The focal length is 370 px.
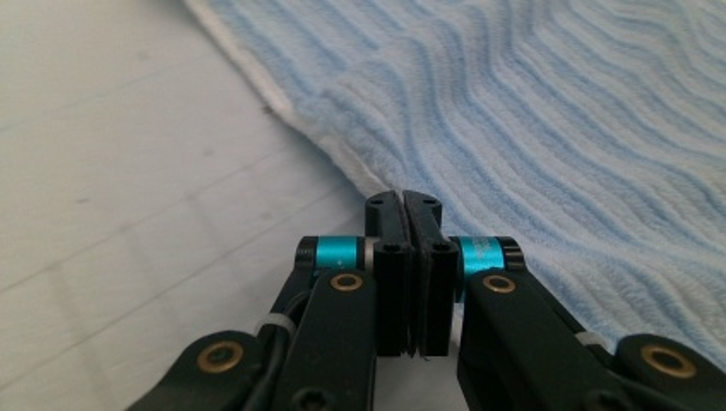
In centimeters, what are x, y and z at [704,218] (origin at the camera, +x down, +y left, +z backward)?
(0.5, -12.5, -13.5)

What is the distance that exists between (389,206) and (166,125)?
0.295 ft

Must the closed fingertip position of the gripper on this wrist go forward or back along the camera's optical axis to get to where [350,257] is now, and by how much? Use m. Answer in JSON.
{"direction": "back", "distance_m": 0.032}

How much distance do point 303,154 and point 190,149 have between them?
3.8 centimetres

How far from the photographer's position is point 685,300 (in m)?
0.12

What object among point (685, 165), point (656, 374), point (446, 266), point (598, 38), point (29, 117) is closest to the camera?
point (656, 374)

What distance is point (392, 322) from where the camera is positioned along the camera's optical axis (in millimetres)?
77

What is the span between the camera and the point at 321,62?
0.15 meters

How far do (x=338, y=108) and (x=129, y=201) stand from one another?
75 mm

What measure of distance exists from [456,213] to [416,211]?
33 mm

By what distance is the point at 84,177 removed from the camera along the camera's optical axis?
0.385ft

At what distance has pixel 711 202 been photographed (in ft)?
0.46

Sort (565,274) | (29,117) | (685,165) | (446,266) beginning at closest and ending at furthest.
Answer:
1. (446,266)
2. (565,274)
3. (29,117)
4. (685,165)

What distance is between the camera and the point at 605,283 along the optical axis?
11.7 centimetres

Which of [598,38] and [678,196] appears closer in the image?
[678,196]

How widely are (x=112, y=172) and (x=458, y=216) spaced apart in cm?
11.1

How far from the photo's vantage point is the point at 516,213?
4.96 inches

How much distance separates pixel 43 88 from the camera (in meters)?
0.13

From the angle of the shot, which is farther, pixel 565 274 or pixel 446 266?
pixel 565 274

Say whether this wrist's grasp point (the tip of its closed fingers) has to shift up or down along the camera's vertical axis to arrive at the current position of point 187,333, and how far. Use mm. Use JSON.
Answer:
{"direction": "down", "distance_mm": 26}

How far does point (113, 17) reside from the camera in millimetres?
156

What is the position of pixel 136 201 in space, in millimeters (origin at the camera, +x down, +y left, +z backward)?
(-1, 71, -115)

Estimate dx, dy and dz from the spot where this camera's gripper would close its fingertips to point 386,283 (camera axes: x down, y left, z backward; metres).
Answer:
(0.008, 0.005, 0.038)

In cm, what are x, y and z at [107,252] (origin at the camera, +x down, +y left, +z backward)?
(1.3, 7.3, -10.6)

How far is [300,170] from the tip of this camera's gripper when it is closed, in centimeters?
3.9

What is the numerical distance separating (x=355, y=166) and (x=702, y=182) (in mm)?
136
